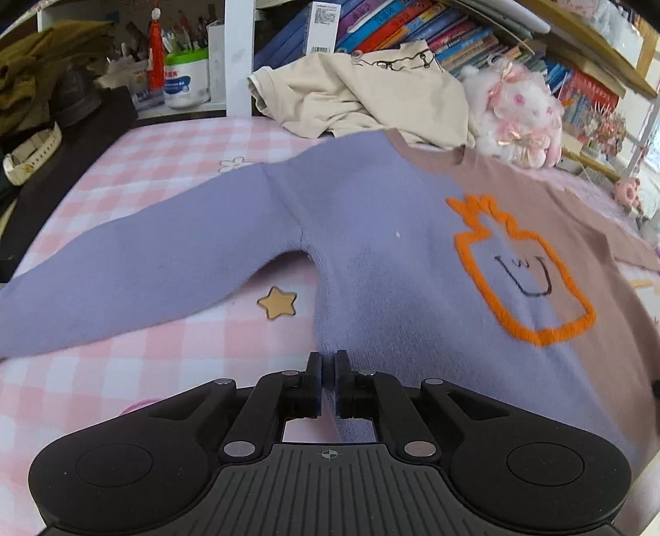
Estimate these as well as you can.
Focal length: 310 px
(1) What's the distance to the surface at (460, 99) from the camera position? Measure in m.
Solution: ~0.376 meters.
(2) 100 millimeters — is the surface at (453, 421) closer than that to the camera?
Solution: Yes.
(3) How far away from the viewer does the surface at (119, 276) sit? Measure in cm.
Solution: ~17.8 centimeters.
